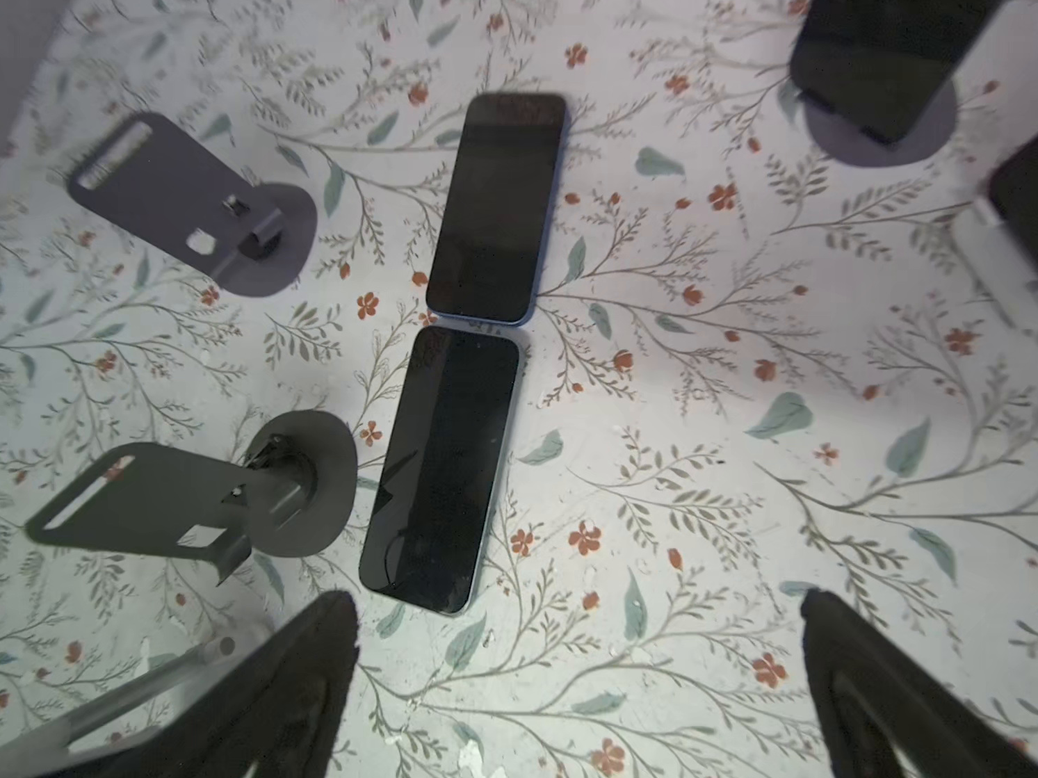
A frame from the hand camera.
[INFO] the grey phone stand @ 240,229 span across: 5.9 centimetres
